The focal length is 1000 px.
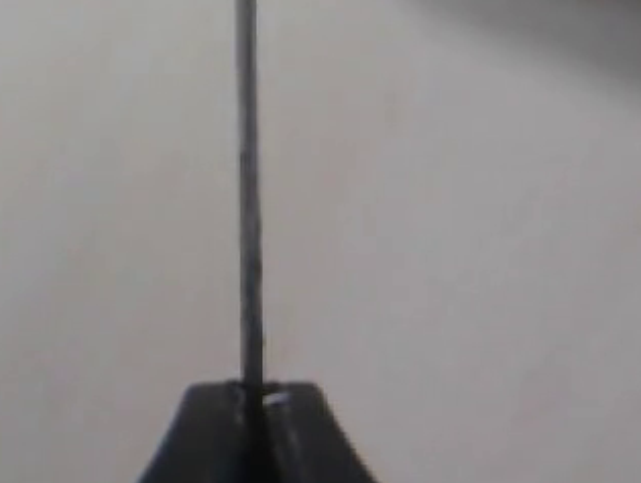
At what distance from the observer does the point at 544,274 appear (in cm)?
21.3

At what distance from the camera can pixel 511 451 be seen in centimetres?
21.0

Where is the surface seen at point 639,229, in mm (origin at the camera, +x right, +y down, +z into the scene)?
(63, -3, 205)

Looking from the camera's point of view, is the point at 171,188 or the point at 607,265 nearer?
the point at 607,265

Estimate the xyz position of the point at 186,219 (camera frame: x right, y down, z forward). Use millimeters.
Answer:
(-36, -6, 263)

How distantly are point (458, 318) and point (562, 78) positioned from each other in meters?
0.056

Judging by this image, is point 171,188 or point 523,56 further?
point 171,188

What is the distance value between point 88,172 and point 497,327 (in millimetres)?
130

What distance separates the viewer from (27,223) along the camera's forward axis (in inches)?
11.57

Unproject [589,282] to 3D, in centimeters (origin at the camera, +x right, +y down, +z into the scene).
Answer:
(5.4, 0.8, 20.8)

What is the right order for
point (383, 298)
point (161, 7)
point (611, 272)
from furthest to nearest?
point (161, 7)
point (383, 298)
point (611, 272)

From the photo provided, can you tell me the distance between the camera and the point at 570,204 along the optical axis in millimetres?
213

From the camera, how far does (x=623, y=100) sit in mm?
211

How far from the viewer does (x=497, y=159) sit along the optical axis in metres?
0.223

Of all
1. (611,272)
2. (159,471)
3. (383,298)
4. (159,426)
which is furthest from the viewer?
(159,426)

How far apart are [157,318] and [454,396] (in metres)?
0.084

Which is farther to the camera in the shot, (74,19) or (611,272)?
(74,19)

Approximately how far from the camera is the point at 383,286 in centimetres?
23.1

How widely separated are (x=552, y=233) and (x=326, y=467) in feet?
0.426

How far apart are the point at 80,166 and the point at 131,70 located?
0.032 metres

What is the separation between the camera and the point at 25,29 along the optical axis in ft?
1.019

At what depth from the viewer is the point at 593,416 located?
20.3cm

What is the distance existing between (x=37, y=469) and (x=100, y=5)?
0.446ft
